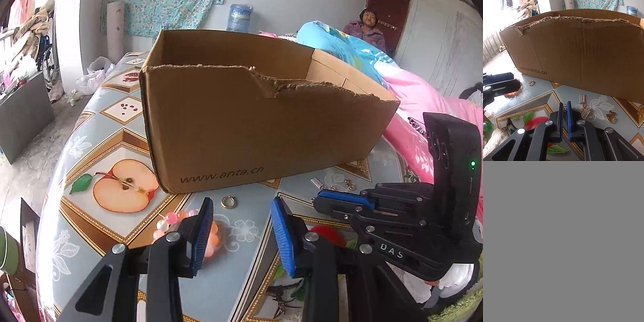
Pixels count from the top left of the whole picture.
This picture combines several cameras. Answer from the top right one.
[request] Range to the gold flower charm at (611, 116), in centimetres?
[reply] 11.3cm.
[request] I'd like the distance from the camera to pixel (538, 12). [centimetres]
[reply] 168.6cm.
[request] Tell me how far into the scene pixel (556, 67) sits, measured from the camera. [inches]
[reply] 5.9in.
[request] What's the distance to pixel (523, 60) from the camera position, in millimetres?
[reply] 169mm.
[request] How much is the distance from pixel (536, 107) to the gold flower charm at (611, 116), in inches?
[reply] 4.7in.
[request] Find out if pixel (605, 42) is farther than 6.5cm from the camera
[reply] Yep.
